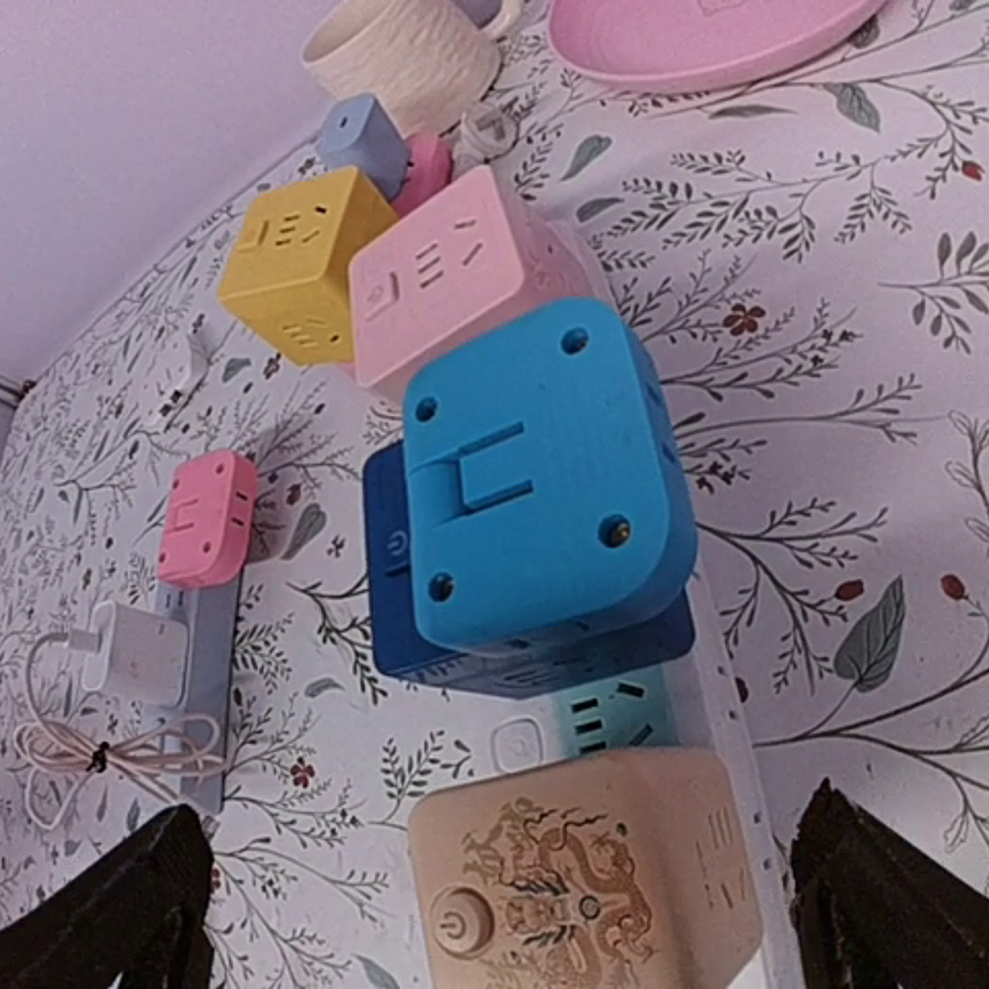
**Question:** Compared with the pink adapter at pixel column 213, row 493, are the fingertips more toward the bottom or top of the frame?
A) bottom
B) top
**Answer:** A

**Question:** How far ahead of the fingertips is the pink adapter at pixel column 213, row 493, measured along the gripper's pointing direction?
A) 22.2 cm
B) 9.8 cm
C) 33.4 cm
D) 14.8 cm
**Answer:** A

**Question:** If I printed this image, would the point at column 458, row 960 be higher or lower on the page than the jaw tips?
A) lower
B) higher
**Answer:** A

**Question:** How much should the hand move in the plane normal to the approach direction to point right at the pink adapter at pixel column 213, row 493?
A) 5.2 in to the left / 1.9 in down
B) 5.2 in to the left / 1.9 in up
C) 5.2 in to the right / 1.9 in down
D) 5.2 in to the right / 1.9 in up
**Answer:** A

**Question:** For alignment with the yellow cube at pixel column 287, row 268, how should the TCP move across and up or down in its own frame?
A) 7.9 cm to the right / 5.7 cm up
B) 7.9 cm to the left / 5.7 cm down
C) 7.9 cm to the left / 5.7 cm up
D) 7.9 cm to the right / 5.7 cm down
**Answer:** C

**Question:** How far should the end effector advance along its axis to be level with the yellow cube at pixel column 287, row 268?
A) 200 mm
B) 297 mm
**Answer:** A

